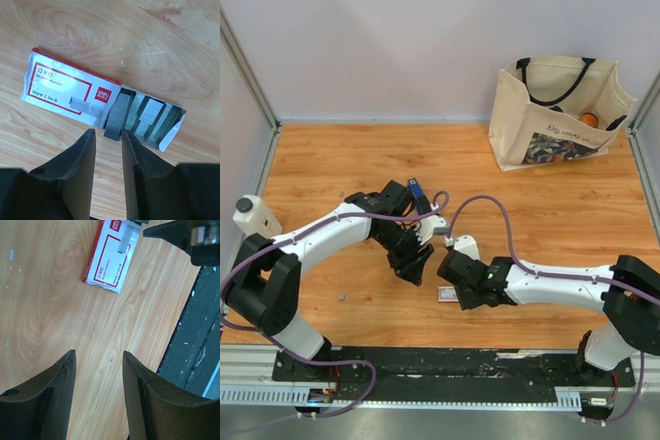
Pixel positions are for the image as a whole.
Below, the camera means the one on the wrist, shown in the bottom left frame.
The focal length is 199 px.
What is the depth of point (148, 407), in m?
0.07
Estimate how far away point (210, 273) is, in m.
0.26
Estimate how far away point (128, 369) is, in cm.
11.7
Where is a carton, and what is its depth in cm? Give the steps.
Pixel: (109, 258)
Endpoints: (93, 246), (131, 259)
Span in pixels = sqrt((131 - 93)^2 + (259 - 246)^2) = 40 px
Actual span: about 4.0 cm
Depth = focal length * actual span / span in pixels = 199 * 4.0 / 40 = 19.9 cm
